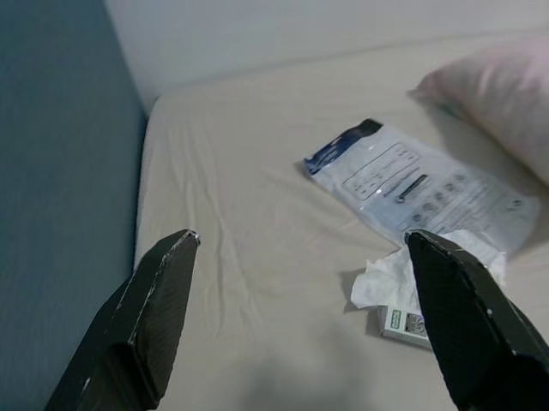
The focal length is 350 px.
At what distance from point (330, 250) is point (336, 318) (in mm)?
103

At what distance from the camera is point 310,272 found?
0.492 m

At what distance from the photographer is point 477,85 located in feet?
1.858

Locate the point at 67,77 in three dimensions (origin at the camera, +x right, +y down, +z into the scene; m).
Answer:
(-0.251, -0.152, 0.421)

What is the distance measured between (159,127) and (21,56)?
1.350 feet

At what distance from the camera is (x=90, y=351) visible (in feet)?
0.211

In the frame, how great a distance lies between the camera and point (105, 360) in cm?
6.4

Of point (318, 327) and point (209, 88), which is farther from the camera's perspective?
point (209, 88)

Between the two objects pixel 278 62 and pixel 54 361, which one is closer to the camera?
pixel 54 361

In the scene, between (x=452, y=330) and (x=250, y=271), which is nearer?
(x=452, y=330)

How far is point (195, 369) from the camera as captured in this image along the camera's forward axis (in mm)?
420

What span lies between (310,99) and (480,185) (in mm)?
384

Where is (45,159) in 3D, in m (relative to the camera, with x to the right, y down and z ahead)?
(-0.225, -0.043, 0.342)

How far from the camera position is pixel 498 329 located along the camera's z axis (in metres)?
0.068

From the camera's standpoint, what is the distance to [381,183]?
1.889 ft

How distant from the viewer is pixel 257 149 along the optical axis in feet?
2.213

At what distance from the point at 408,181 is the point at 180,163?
15.97 inches

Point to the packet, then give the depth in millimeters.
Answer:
(420, 183), 559 millimeters
